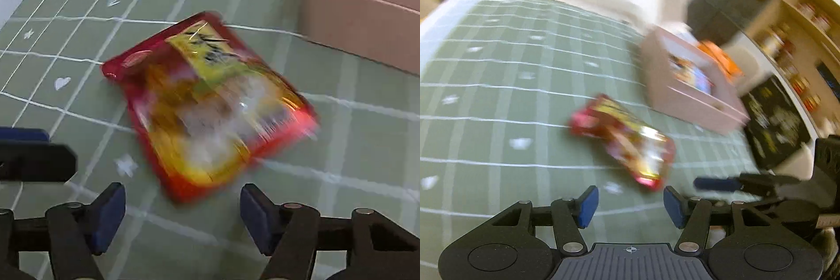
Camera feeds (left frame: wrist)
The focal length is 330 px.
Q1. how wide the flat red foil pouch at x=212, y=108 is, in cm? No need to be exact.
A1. About 9 cm.

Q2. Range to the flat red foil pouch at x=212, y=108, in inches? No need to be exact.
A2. Roughly 7 in from the viewpoint.

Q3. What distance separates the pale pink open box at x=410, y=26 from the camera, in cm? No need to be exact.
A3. I'd estimate 14 cm.

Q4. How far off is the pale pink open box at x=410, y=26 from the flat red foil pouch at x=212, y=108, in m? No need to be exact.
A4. Looks like 0.12 m.

